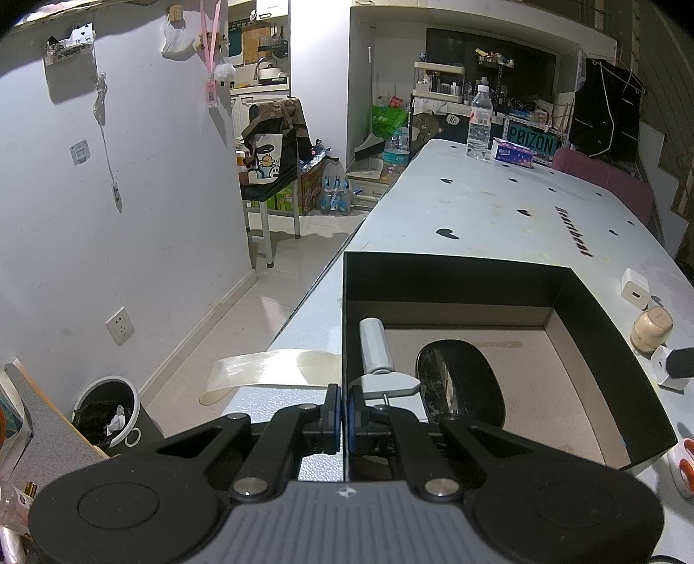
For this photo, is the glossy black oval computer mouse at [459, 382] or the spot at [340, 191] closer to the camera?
glossy black oval computer mouse at [459, 382]
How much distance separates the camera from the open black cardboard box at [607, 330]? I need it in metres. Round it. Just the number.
0.18
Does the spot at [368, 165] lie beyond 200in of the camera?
no
